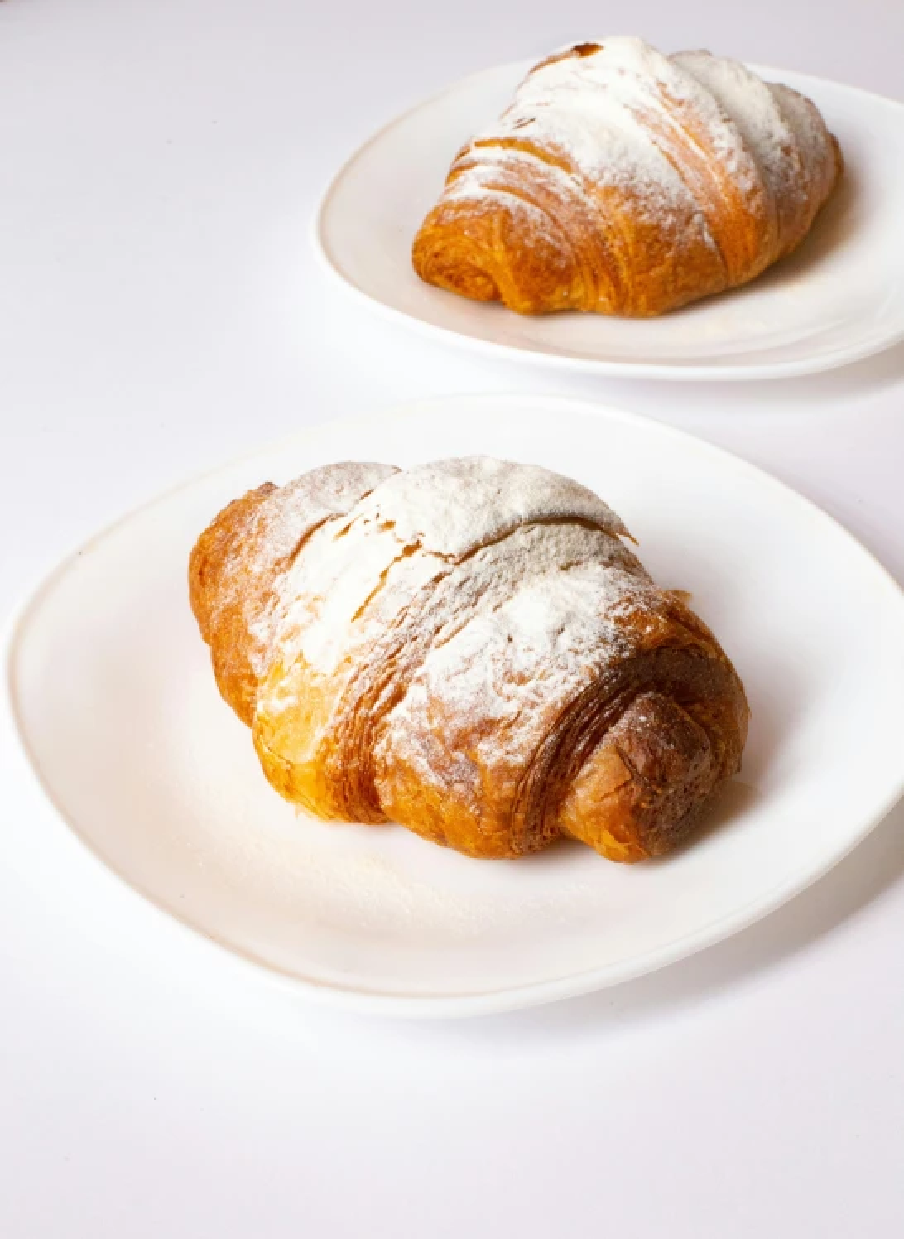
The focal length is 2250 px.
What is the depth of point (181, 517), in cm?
59.3
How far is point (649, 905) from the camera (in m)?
0.492
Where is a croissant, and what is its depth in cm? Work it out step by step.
Pixel: (467, 661)
Edges: (194, 557), (735, 761)
Apparent size = √((735 - 194)² + (761 - 557)²) = 578 px
True size ≈ 13.0 cm
Depth = focal length × true size / apparent size = 2250 × 13.0 / 578 = 50.6 cm
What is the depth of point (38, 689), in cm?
54.8
